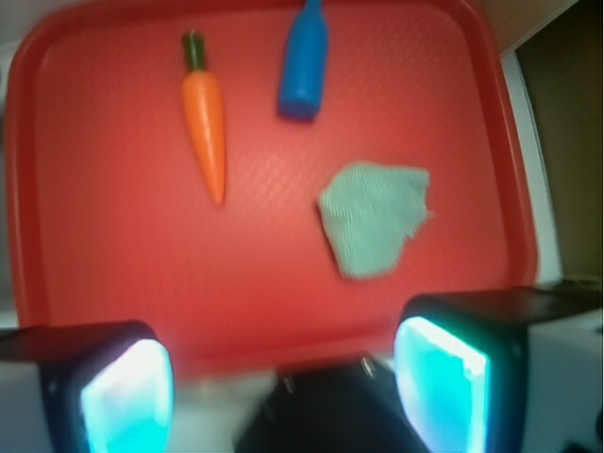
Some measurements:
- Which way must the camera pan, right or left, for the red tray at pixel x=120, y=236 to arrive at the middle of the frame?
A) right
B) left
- B
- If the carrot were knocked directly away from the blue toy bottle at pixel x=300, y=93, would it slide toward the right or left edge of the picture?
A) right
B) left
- B
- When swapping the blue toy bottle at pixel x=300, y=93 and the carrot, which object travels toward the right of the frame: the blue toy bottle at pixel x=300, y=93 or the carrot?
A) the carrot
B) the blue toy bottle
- A
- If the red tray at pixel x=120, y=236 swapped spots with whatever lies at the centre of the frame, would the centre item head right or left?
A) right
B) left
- B
